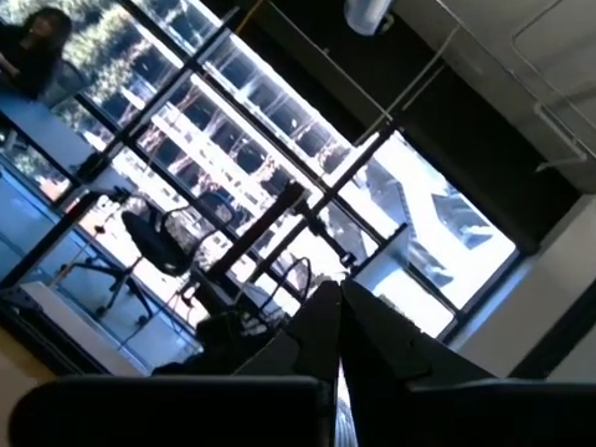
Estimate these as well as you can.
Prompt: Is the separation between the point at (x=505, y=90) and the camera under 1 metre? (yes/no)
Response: no

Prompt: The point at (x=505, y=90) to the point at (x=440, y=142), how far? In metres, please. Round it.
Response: 0.5

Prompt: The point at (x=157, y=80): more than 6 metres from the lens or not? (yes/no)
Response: no

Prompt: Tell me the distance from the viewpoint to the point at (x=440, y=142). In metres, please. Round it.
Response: 3.0

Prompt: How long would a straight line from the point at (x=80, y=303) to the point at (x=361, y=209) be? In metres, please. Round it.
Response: 2.2

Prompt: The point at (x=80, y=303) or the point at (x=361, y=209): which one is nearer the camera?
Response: point at (x=80, y=303)

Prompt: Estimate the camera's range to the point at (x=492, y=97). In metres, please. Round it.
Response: 2.9

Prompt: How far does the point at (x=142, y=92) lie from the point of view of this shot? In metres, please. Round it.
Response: 3.3

